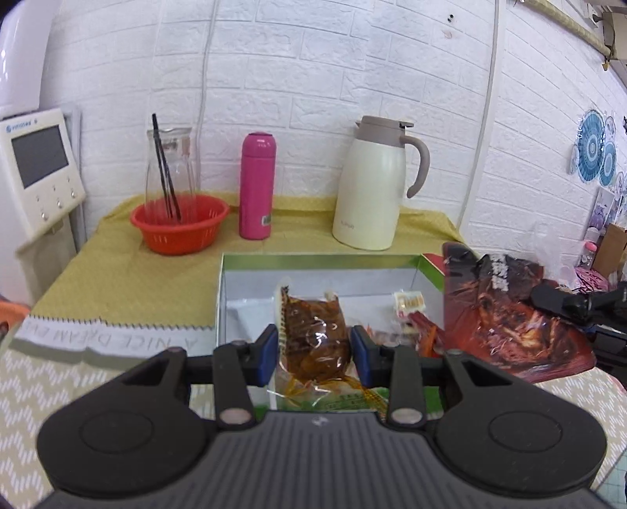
i need the depth for pixel (155, 402)
(in cm) Answer: around 5.7 centimeters
Which one's nearer, pixel (494, 267) or pixel (347, 67)? Answer: pixel (494, 267)
Which lies at the greater depth: pixel (102, 345) or pixel (187, 252)? Answer: pixel (187, 252)
Report the depth value at pixel (361, 189). (in cm) Answer: around 53.6 centimeters
Depth reading at pixel (546, 145)? (in cm) Answer: around 69.4 centimeters
